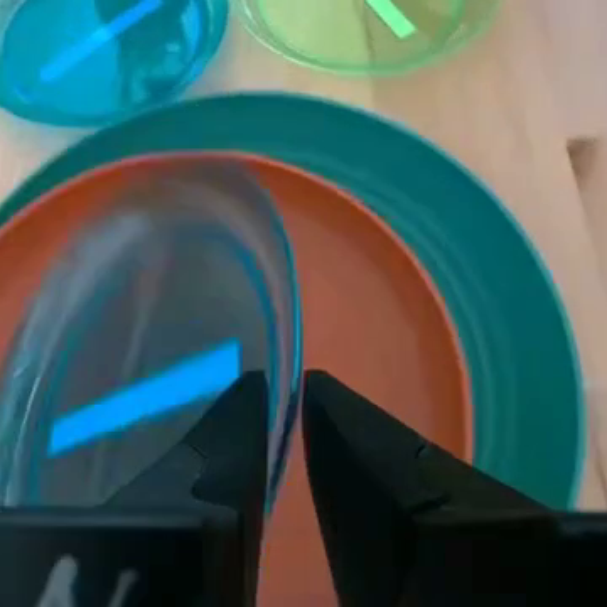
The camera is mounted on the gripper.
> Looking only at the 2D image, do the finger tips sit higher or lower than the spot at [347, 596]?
higher
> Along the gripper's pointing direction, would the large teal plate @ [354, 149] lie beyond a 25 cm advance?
no
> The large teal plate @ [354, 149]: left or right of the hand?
right
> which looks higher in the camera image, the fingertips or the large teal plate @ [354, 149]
the large teal plate @ [354, 149]
